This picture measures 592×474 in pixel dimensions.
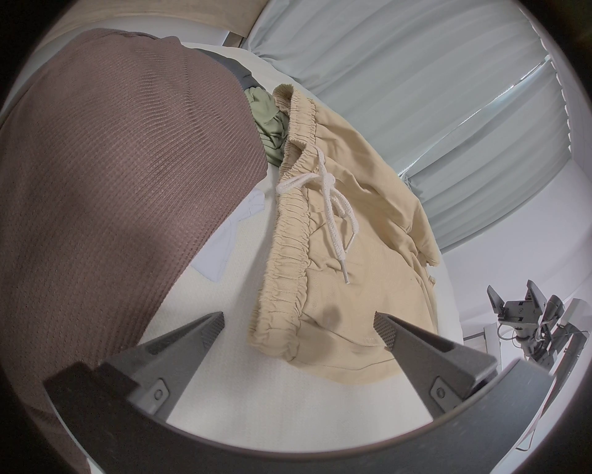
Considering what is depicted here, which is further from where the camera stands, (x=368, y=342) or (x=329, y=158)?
(x=329, y=158)

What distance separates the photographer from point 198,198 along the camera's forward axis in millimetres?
80

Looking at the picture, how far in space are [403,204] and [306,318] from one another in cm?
19.0

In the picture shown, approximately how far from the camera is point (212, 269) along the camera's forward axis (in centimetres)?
8.6

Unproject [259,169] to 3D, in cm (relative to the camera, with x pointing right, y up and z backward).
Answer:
(-3.1, 5.8, -12.7)

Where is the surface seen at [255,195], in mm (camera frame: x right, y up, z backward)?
(-32, 33, -121)

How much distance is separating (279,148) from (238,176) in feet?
0.30

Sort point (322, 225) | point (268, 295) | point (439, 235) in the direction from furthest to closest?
point (439, 235), point (322, 225), point (268, 295)

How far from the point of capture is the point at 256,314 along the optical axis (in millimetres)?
80

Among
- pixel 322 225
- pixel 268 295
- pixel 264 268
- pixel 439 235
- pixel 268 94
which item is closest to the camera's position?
pixel 268 295

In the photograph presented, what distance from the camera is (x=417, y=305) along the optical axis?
20.3 cm

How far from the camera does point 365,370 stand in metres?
0.10

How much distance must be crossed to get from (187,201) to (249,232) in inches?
1.90

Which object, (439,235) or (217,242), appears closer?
(217,242)

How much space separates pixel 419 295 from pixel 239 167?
30.8 centimetres

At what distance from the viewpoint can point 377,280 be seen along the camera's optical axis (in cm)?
17.3

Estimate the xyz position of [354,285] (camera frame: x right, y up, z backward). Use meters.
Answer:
(0.052, -0.043, -0.134)

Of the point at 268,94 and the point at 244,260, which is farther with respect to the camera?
the point at 268,94

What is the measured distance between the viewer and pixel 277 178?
0.16 meters

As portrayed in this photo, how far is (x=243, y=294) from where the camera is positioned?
0.09 metres

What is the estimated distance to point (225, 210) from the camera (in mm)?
93
